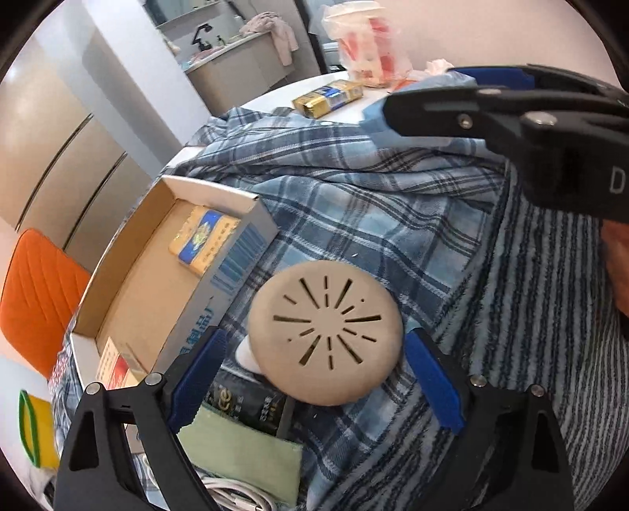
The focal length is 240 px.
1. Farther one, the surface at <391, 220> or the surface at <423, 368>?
The surface at <391, 220>
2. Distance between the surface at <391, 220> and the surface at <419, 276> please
Around 4.9 centimeters
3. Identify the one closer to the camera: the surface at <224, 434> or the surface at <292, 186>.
The surface at <224, 434>
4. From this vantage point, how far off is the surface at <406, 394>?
Around 10.8 centimeters
